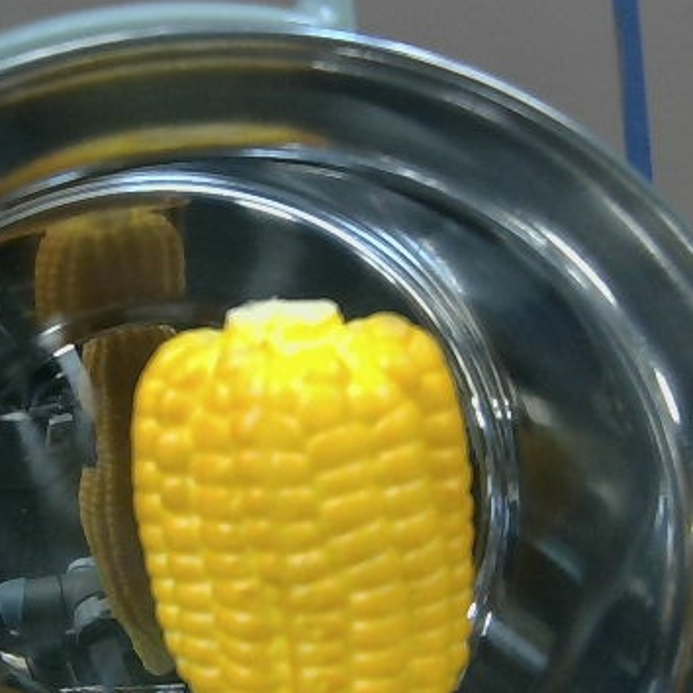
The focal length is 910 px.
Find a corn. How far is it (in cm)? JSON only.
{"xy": [306, 506], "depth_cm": 12.0}
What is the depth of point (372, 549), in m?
0.12
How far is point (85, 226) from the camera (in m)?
0.19
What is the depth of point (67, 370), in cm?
23.0
